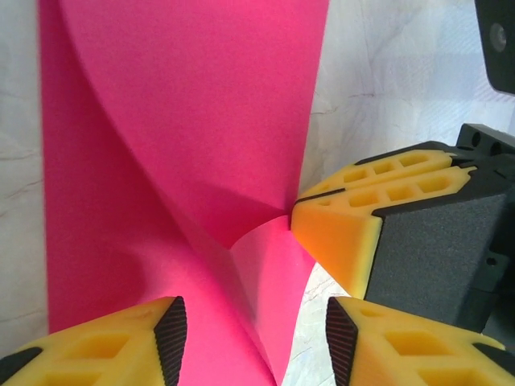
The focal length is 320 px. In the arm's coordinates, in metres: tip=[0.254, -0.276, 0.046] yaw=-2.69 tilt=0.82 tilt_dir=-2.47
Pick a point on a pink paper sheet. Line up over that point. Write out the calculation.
Pink paper sheet: at (178, 100)
Spot straight below the gripper: (197, 278)
Gap right in the picture ≈ -0.003 m
Gap up in the picture ≈ 0.059 m
Picture right, in the arm's axes = (cos(yaw), sin(yaw)) = (cos(-2.69), sin(-2.69)) = (-0.900, -0.436)
Picture up, in the arm's axes = (-sin(yaw), cos(yaw)) = (0.436, -0.900)
Move = gap right * picture right + gap up * picture up = -0.003 * (-0.900, -0.436) + 0.059 * (0.436, -0.900) = (0.028, -0.052) m
Goal = tip + move = (0.254, -0.276) + (0.028, -0.052) = (0.282, -0.328) m
Distance to move = sqrt(0.028^2 + (-0.052)^2) = 0.059 m
Lined up before the move (within 0.02 m)? 0.059 >= 0.02, so no
